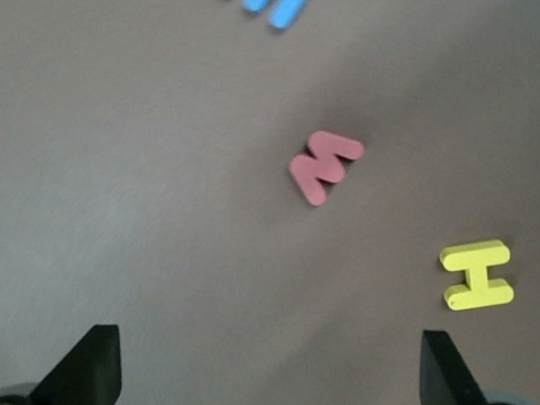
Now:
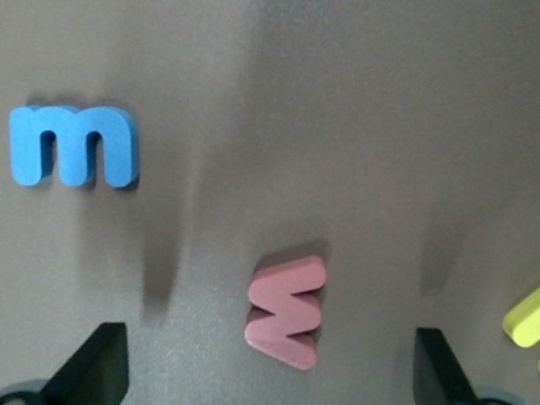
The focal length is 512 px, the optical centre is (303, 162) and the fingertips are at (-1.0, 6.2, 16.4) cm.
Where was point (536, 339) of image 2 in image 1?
[455, 269]
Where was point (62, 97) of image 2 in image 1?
out of view
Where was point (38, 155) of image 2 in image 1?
out of view
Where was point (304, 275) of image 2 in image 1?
[350, 146]
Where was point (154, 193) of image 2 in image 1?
[289, 44]
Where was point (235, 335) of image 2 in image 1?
[282, 159]
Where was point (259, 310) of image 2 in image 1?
[309, 152]
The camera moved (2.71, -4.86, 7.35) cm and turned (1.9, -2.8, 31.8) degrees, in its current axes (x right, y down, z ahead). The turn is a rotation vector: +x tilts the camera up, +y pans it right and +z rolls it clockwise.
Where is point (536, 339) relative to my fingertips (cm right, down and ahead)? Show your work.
Match in image 1: (455, 269)
Lens distortion: small
Without the rotation = (455, 269) rotated by (-1.9, 2.8, -31.8) degrees = (521, 183)
Disparity in y = 183 - 339 = -156 px
Pixels from centre = 183 - 162 = 21 px
Depth = (focal length × move down - pixels from centre × move ahead) / disparity = (512 × (-4.86) - 21 × 7.35) / (-156) = (-2488.32 - 154.35) / (-156) = -2642.67 / (-156) = 16.9 cm
Right of the camera = (x - centre x) × depth / focal length = (536 - 303) × 16.9 / 512 = 7.7 cm
Down from the camera = (y - centre y) × depth / focal length = (339 - 162) × 16.9 / 512 = 5.8 cm
From the fingertips = (right, down, depth) - fingertips = (7.7, 5.8, 16.9) - (-1.0, 6.2, 16.4) = (8.7, -0.4, 0.5) cm
Would the fingertips close on that exact spot? no
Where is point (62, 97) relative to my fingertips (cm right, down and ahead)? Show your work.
Match in image 1: out of view, so can't triangulate
Estimated depth ≈ 15.8 cm
Right of the camera = (x - centre x) × depth / focal length = (62 - 303) × 15.8 / 512 = -7.4 cm
Down from the camera = (y - centre y) × depth / focal length = (97 - 162) × 15.8 / 512 = -2.0 cm
From the fingertips = (right, down, depth) - fingertips = (-7.4, -2.0, 15.8) - (-1.0, 6.2, 16.4) = (-6.4, -8.2, -0.6) cm
Would the fingertips close on that exact spot? no
